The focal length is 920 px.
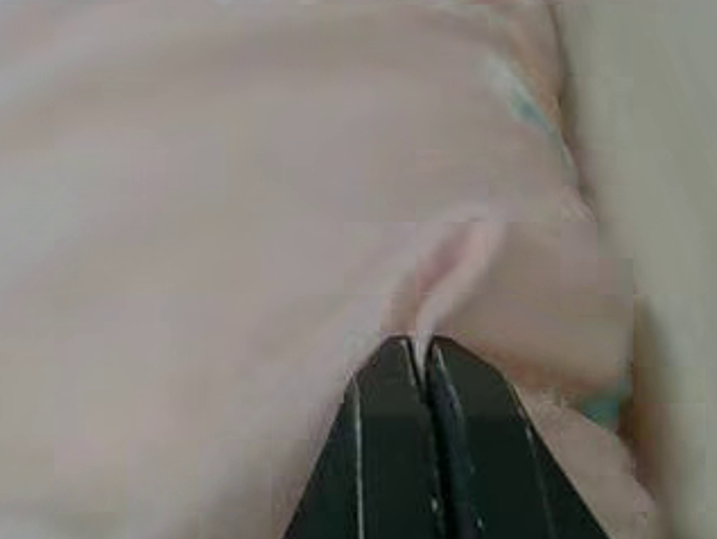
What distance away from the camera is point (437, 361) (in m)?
0.101

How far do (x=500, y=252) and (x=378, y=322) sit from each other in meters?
0.023

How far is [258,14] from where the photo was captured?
23.7cm

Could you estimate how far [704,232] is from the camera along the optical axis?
306mm

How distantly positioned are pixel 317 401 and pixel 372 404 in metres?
0.023

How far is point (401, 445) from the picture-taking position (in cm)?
8.4

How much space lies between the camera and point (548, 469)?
0.267ft

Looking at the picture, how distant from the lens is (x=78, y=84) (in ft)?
0.691

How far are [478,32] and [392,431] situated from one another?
219 mm

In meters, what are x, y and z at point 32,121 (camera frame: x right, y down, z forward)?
(-0.073, -0.033, 0.203)

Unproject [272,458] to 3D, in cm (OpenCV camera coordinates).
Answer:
(-1.0, 2.2, 10.8)

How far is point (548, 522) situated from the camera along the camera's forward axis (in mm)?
76

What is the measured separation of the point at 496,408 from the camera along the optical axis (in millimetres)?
89

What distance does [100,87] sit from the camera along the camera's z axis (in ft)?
0.688

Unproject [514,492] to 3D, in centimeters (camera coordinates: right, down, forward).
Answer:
(1.3, 1.9, 7.8)
